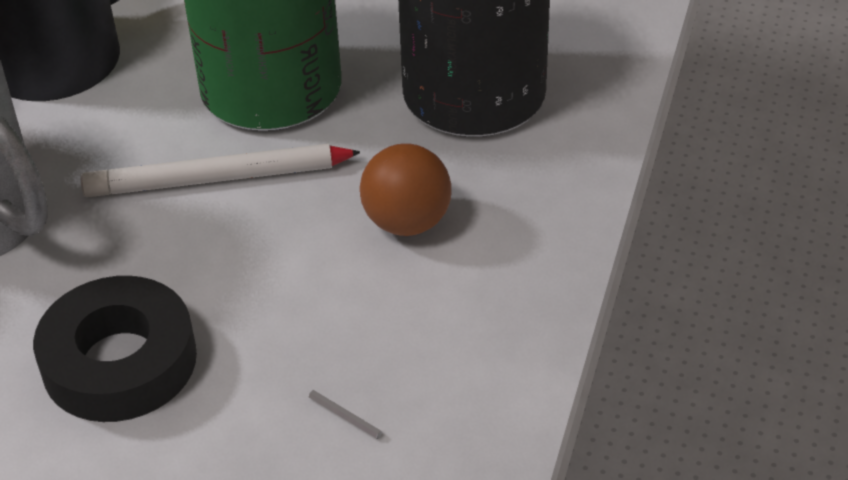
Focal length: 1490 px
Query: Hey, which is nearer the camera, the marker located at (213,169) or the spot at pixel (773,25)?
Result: the marker located at (213,169)
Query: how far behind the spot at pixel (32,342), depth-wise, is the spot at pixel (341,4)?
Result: roughly 170 mm
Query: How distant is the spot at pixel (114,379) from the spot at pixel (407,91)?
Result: roughly 222 mm
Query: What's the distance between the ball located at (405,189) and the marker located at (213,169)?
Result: roughly 107 mm
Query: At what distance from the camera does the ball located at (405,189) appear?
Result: roughly 672 mm
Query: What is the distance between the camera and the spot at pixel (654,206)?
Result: roughly 1624 mm
